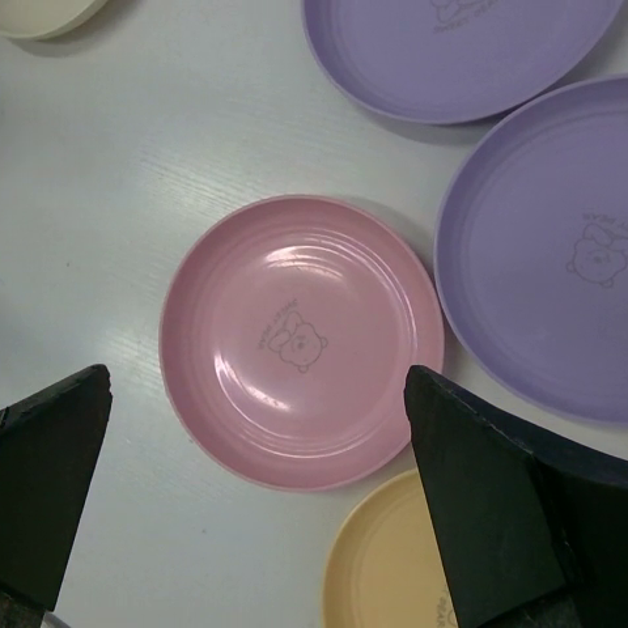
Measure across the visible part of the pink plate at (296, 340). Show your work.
Physical size ≈ 20.0 cm
Opposite edges: (242, 475), (356, 208)
Size in pixels = sqrt((356 - 242)^2 + (475 - 208)^2) = 290 px
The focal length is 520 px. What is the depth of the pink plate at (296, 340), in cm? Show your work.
Depth = focal length * physical size / size in pixels = 520 * 20.0 / 290 = 35.9 cm
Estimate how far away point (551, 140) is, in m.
0.314
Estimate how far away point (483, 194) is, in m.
0.325
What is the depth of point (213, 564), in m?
0.384
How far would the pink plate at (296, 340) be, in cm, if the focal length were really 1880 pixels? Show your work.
Depth = focal length * physical size / size in pixels = 1880 * 20.0 / 290 = 129.7 cm
